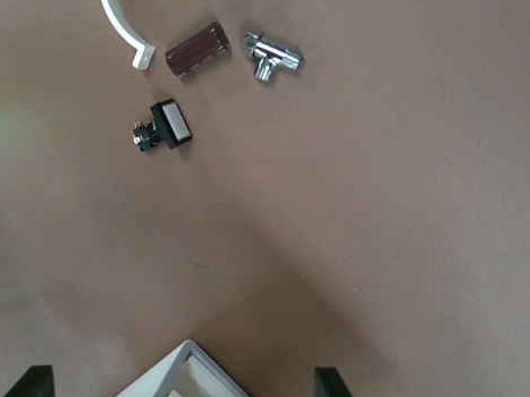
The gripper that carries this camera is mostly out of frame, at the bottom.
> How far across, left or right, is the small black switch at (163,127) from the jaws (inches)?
Left by 1.6 in.
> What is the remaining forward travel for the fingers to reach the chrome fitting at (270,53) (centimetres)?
27.5 cm.
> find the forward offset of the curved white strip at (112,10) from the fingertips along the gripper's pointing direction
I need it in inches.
12.6 in.
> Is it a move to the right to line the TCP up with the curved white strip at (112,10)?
Nope.
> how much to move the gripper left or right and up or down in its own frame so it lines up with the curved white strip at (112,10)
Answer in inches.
Left by 3.7 in, up by 10.3 in.
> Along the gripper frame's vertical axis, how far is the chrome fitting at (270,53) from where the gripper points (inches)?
Up by 8.0 in.
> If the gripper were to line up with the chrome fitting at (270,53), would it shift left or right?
Right.
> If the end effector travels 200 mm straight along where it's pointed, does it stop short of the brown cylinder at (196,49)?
Yep.
